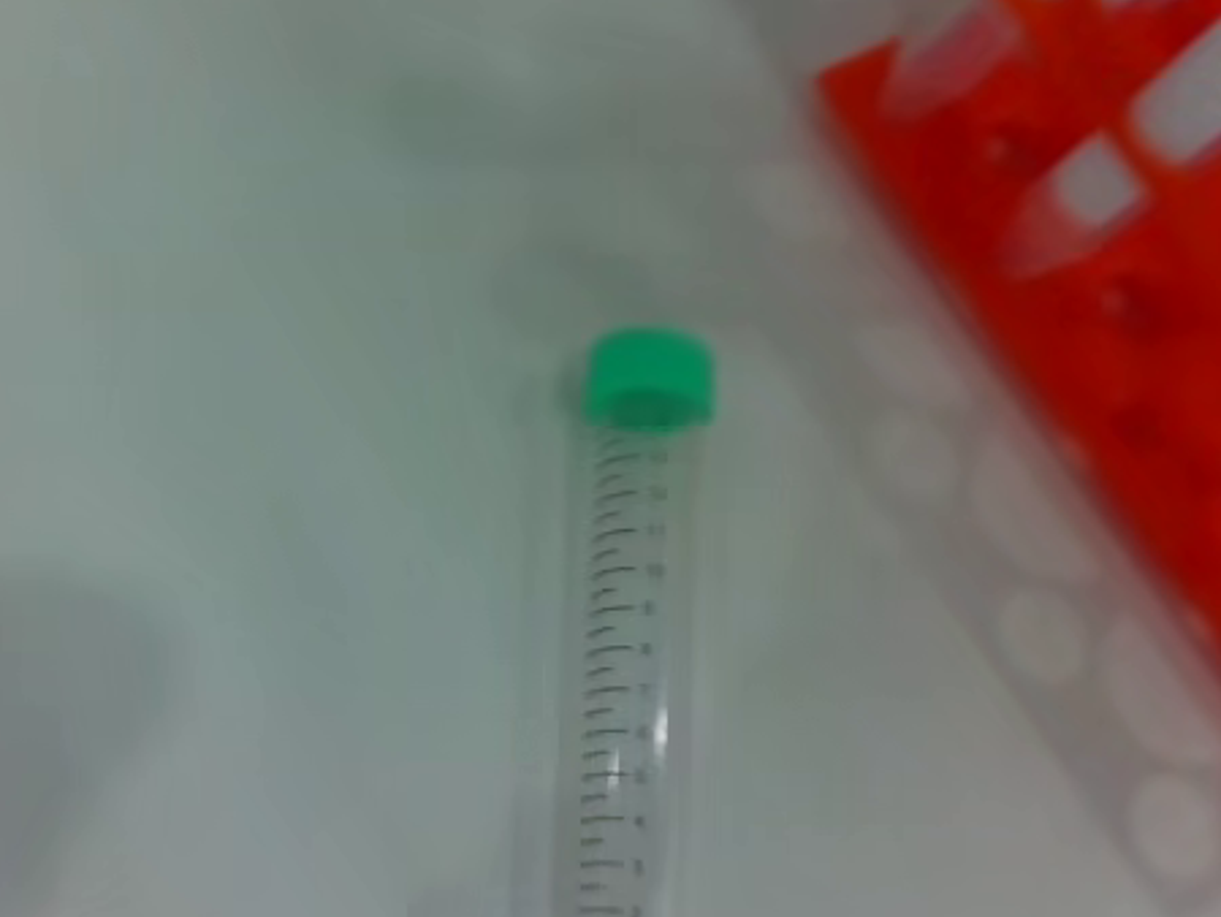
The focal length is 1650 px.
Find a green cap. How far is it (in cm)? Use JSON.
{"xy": [652, 375], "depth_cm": 26.1}
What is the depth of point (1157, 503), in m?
0.289
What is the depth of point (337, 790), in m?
0.245
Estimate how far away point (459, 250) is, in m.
0.286
